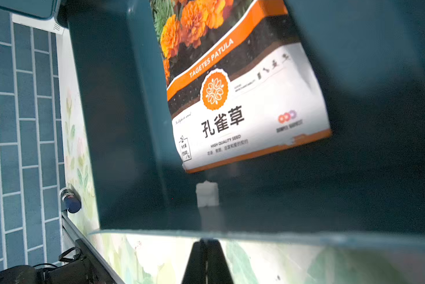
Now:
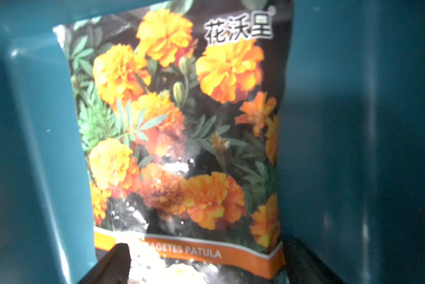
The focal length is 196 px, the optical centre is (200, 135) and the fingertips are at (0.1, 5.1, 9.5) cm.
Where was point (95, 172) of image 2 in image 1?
[163, 49]
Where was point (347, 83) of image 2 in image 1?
out of view
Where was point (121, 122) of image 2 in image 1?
[168, 1]
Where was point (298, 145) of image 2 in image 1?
out of view
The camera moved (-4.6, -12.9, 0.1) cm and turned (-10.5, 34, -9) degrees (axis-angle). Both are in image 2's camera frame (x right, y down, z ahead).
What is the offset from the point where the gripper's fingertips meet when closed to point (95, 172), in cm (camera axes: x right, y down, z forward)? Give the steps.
Same point in image 1: (163, 49)
Lens distortion: small
Corrected for the turn = (163, 49) rotated by (10.5, -34, 9) degrees = (17, -64)
Parallax in y = -64 − 172 = -236 px
Pixels from centre = -64 − 135 = -199 px
Depth = (focal length × move down − pixels from centre × move ahead) ÷ parallax = (196 × (-12.9) − (-199) × 0.1) ÷ (-236) = (-2528.4 − (-19.9)) ÷ (-236) = -2508.5 ÷ (-236) = 10.6 cm
Right of the camera ≈ -5.7 cm
Down from the camera ≈ 1.8 cm
Offset = (right, down, depth) − fingertips = (-5.7, 1.8, 10.6) − (0.1, 5.1, 9.5) = (-5.8, -3.3, 1.1) cm
If I closed now, would that point be between the fingertips? no
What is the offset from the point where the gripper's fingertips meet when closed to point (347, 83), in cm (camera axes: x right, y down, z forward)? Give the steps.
Same point in image 1: out of view, so can't triangulate
Depth by eye ≈ 8.2 cm
Right of the camera = (x − centre x) × depth ÷ focal length = (347 − 200) × 8.2 ÷ 196 = 6.1 cm
Down from the camera = (y − centre y) × depth ÷ focal length = (83 − 135) × 8.2 ÷ 196 = -2.2 cm
Offset = (right, down, depth) − fingertips = (6.1, -2.2, 8.2) − (0.1, 5.1, 9.5) = (6.0, -7.3, -1.3) cm
If I closed now, would that point be between the fingertips? no
